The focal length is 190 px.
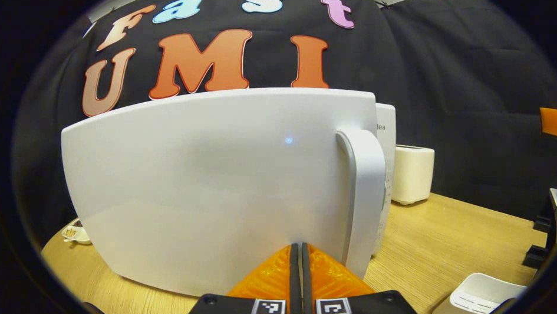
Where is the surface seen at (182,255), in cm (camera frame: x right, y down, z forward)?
(-9.7, 10.7, 14.4)

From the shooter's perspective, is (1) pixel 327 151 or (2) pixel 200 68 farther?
(2) pixel 200 68

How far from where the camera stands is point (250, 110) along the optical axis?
12.8 cm

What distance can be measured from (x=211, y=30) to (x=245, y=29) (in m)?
0.14

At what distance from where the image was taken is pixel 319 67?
0.68 metres

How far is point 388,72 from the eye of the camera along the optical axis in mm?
702

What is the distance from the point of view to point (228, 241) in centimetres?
14.1

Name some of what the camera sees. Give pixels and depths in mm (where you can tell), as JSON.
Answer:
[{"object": "upright handle", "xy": [363, 197], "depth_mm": 111}, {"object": "small dish", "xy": [75, 234]}, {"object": "table", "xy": [447, 238]}, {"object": "white empty tray", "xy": [477, 307]}]

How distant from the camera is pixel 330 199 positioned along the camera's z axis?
13.8 centimetres

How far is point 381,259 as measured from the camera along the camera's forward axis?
225 millimetres

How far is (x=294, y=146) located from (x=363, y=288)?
0.375 ft

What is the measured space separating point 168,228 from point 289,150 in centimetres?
13.6

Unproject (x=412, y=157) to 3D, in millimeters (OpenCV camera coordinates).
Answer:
(324, -1, 373)

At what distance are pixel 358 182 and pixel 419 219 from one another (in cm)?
37.9

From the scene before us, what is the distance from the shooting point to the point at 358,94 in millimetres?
131

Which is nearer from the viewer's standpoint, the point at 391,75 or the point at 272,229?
the point at 272,229

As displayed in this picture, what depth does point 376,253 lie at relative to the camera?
0.24 m

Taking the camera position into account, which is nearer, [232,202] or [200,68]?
[232,202]
